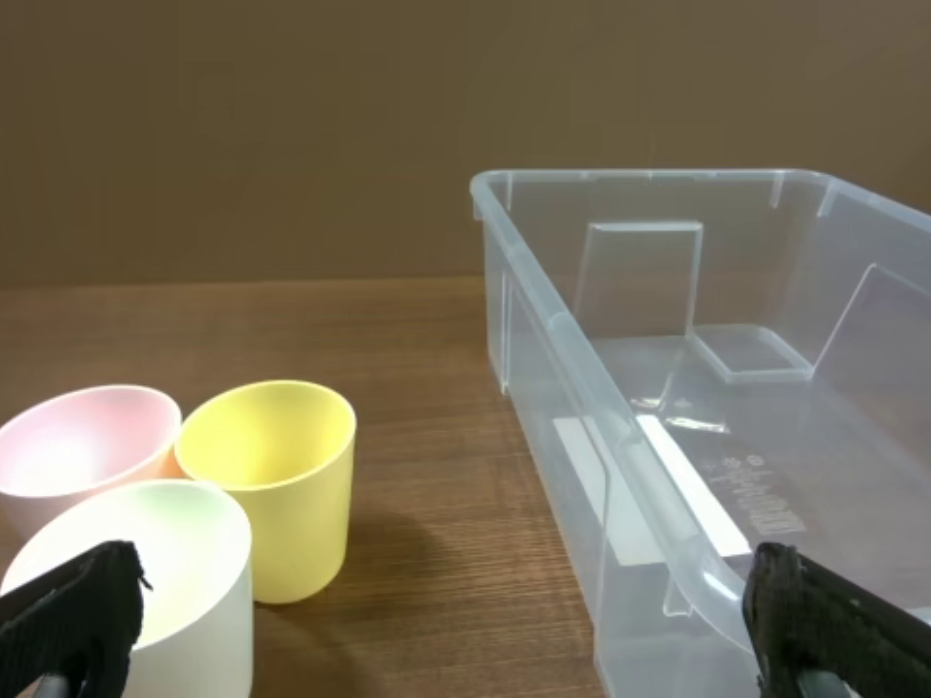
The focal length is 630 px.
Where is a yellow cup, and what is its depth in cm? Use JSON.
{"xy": [266, 439], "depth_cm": 31.4}
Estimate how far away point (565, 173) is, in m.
0.45
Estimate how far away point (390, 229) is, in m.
0.59
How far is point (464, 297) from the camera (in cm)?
58.3
